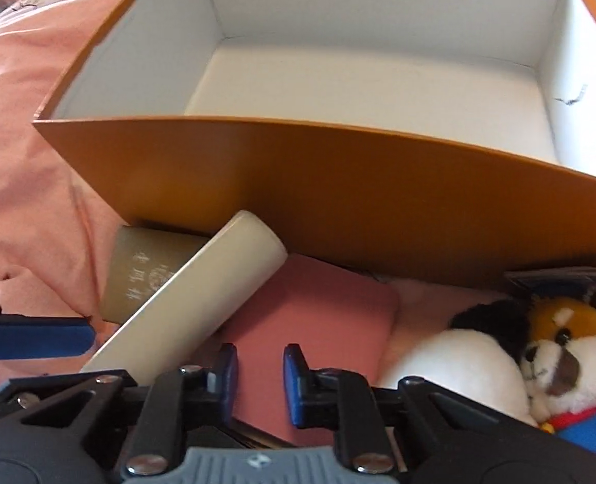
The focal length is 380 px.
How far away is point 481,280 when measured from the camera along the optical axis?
197 millimetres

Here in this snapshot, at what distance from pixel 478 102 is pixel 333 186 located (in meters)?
0.194

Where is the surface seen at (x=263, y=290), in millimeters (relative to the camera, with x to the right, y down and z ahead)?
(-18, 26, 203)

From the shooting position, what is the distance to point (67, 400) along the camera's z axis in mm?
72

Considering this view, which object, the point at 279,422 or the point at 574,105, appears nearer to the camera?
the point at 279,422

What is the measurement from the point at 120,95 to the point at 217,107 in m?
0.093

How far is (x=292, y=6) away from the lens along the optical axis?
290 mm

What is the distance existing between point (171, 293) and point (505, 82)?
30.2 centimetres

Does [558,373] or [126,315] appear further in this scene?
[126,315]

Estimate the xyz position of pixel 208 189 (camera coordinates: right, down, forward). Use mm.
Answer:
(-41, -24, 174)

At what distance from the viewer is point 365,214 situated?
16.6 centimetres

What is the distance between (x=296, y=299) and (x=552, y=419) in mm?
143

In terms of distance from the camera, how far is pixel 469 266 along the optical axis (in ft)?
0.615

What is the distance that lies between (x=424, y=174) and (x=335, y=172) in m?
0.033

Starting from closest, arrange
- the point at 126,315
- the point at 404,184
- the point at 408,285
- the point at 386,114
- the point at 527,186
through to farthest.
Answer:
the point at 527,186, the point at 404,184, the point at 126,315, the point at 408,285, the point at 386,114

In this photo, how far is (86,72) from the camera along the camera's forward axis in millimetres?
177

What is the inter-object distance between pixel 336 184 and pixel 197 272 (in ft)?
0.208

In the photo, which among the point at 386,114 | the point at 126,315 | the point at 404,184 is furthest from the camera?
the point at 386,114

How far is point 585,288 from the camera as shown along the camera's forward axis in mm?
150

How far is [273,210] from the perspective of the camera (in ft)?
0.589

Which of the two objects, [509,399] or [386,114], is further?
[386,114]

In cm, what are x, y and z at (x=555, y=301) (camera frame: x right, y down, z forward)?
(12.6, 2.7, 15.6)

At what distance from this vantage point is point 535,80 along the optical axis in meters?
0.268
